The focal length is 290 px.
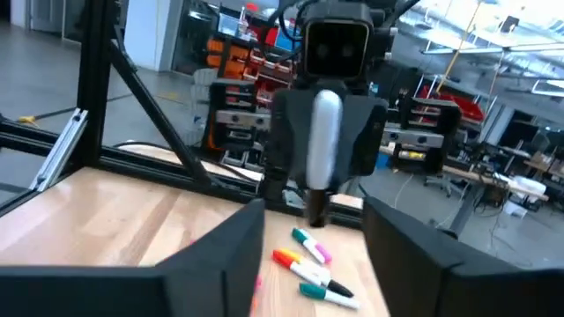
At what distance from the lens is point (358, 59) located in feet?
0.706

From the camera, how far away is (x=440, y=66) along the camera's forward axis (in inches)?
180.66

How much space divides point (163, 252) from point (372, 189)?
3.083 metres

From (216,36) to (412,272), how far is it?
2623 millimetres

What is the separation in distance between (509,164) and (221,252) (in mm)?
5872

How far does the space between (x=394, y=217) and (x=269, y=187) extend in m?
0.495

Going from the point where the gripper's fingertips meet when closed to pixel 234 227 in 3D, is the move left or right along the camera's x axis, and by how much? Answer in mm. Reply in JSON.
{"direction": "left", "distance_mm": 24}

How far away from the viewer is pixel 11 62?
140.12 inches

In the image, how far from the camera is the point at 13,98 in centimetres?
263.3

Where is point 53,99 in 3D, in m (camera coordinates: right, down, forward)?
(-2.360, -0.629, 2.900)

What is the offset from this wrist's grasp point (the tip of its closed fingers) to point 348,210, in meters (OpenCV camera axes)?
(0.140, 0.098, 0.548)

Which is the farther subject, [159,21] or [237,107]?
[159,21]

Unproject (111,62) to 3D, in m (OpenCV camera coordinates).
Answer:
(-0.288, -0.163, 0.475)

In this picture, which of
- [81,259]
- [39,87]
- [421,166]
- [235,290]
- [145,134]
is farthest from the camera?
[39,87]

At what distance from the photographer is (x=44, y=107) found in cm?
265.1

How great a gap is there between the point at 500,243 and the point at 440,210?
0.647 m

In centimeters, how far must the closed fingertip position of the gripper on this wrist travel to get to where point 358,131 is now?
8.8

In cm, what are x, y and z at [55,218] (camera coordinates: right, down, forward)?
(-30.8, 7.9, 38.2)

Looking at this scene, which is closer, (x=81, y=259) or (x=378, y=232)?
(x=378, y=232)

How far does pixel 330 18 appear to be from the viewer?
0.198 metres

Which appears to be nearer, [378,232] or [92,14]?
[378,232]

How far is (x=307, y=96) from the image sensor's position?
0.196 meters

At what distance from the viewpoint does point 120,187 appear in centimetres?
49.9

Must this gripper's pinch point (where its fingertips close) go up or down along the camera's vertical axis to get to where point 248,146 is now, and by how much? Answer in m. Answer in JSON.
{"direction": "up", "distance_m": 0.030}

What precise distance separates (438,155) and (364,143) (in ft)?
0.203

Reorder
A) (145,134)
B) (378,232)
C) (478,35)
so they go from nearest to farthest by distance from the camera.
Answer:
(378,232) → (145,134) → (478,35)

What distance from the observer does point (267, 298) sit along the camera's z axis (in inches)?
14.38
